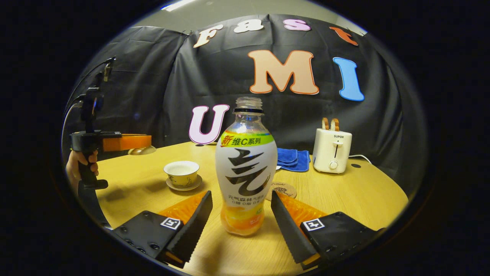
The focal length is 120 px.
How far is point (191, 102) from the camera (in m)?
0.712
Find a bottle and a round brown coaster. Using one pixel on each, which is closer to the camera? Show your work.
Bottle: at (245, 146), depth ≈ 9.5 cm
Round brown coaster: at (281, 187), depth ≈ 25.9 cm
Comparison: 9.5 < 25.9
Closer: bottle
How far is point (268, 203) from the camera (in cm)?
20.3
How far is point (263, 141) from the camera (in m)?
0.100
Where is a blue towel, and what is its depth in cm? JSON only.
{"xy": [301, 167], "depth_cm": 36.6}
